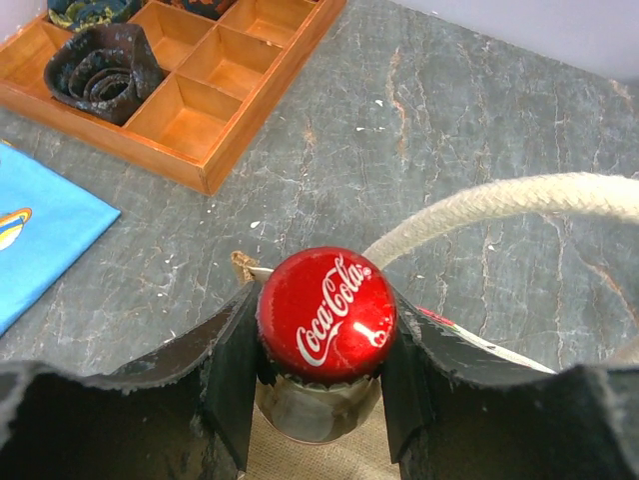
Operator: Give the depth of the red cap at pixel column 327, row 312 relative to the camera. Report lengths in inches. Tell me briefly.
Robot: About 4.0 inches.
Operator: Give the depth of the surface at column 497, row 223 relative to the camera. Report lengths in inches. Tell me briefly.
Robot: About 15.2 inches.
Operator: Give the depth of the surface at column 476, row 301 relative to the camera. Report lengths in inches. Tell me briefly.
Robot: About 13.7 inches.
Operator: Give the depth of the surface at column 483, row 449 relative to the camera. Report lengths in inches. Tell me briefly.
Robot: About 2.2 inches.
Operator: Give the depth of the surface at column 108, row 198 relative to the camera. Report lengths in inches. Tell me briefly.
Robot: About 14.6 inches.
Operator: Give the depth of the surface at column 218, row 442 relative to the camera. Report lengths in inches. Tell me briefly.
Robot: About 3.2 inches.
